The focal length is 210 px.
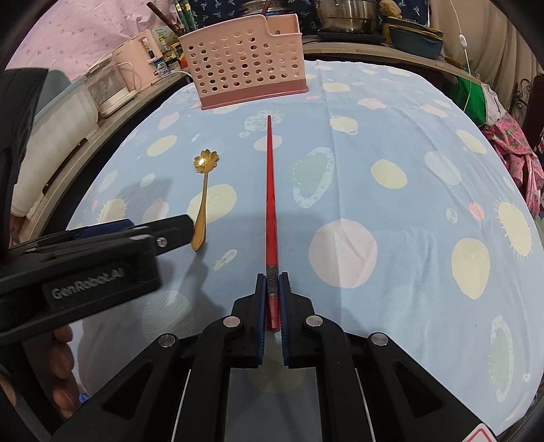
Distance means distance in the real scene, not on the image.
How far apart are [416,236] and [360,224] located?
0.04 m

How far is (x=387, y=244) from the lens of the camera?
5.02 inches

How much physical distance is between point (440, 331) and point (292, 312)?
0.10 meters

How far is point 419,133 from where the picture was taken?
0.19 m

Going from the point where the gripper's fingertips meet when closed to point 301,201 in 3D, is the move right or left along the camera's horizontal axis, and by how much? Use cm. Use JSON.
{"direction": "right", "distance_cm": 2.0}

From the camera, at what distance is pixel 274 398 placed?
0.290 feet

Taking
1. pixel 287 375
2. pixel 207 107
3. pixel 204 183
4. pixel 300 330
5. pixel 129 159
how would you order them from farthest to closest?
pixel 207 107 > pixel 129 159 > pixel 204 183 > pixel 287 375 > pixel 300 330

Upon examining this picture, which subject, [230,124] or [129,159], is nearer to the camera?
[230,124]

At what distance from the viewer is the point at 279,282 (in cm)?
11.4

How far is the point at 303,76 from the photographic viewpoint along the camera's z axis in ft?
0.89

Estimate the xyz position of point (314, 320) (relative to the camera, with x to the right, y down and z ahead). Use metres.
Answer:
(0.016, 0.036, 0.077)

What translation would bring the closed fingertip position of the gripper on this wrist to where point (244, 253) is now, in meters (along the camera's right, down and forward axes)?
(-0.021, -0.020, 0.015)

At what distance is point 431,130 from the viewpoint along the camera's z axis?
0.617 ft

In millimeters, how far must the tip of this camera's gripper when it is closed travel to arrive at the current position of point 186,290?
63

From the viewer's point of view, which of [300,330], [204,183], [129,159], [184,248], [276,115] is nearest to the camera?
[300,330]

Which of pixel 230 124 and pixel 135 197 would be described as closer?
pixel 135 197

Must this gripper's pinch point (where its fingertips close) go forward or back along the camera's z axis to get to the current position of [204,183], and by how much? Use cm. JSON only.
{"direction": "forward", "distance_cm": 6.7}

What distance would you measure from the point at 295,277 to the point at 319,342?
6.1 cm

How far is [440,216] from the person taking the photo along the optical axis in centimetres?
12.9

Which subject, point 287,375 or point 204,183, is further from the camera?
point 204,183

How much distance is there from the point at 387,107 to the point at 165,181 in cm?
30.4

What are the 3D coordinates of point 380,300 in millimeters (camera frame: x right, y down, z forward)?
(64, 43, 109)

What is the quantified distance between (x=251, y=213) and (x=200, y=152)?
4.98 inches

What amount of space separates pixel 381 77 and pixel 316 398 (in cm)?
51.3

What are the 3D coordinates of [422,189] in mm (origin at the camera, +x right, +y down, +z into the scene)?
(128, -34, 145)

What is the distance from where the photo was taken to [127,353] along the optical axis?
11.2 centimetres

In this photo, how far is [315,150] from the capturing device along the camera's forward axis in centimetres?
19.2
